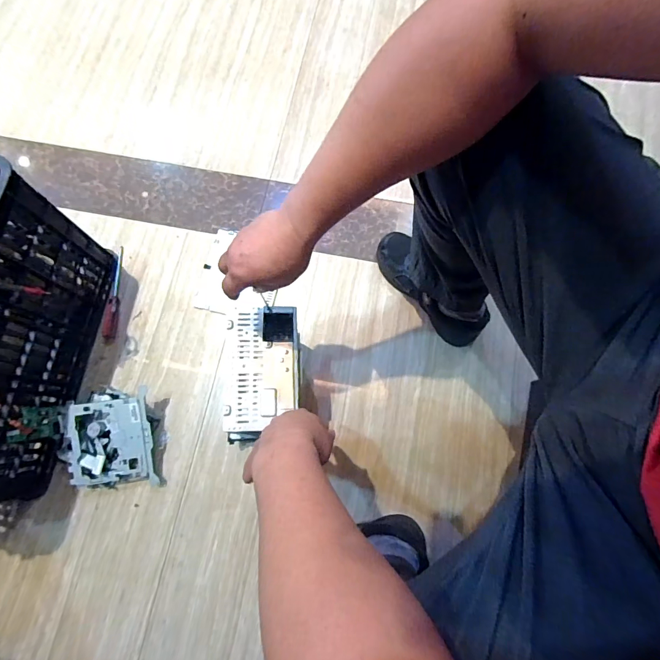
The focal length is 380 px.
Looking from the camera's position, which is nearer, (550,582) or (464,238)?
(550,582)

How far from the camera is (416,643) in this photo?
175 mm

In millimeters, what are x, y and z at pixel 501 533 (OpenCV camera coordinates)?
(144, 171, 315)

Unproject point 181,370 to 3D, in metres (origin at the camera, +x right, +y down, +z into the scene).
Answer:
(-0.288, 0.078, 0.726)

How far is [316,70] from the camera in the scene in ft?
2.969

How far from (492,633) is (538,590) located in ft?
0.171

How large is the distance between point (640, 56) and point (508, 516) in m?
0.335

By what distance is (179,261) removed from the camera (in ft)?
2.561

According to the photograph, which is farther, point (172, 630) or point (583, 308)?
point (172, 630)

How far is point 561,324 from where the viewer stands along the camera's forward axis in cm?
38.0

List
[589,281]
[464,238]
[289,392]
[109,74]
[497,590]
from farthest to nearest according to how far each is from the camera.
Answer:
1. [109,74]
2. [289,392]
3. [464,238]
4. [589,281]
5. [497,590]

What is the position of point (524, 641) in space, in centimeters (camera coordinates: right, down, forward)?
(12.8, 20.5, 24.7)

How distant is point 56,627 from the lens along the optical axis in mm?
626

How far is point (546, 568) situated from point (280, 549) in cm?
21.1

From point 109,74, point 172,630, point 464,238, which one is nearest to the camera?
point 464,238

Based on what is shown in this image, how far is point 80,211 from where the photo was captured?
32.22 inches

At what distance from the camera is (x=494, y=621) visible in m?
0.258

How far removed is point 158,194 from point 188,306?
28.1cm

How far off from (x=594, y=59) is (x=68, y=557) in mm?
928

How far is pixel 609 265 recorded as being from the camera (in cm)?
33.9

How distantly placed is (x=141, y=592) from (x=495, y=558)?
62.1cm

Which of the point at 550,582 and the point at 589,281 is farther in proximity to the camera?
the point at 589,281

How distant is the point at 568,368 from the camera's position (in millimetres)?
387
